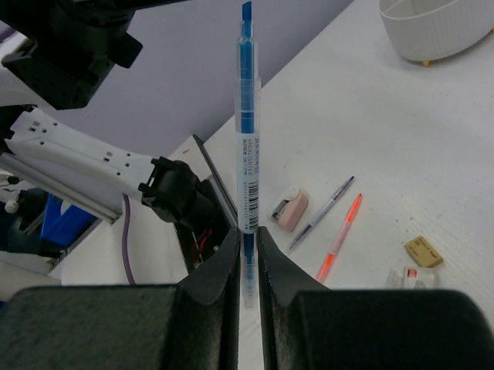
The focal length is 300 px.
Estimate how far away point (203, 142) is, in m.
0.77
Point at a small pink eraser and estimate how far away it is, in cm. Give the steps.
Pixel: (296, 207)
Edge pixels: (284, 228), (303, 193)
Size in the image = √((303 − 284)² + (228 − 193)²) = 40 px
Physical size ≈ 5.9 cm
Distance from the camera = focal length × physical size ÷ size in the image = 300 × 5.9 ÷ 40 = 44.2 cm
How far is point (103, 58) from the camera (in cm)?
24.8
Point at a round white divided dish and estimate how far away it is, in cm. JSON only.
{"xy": [428, 30], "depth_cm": 40.1}
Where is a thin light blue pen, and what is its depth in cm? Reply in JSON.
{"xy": [248, 84], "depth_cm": 11.4}
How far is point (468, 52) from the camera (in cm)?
42.9
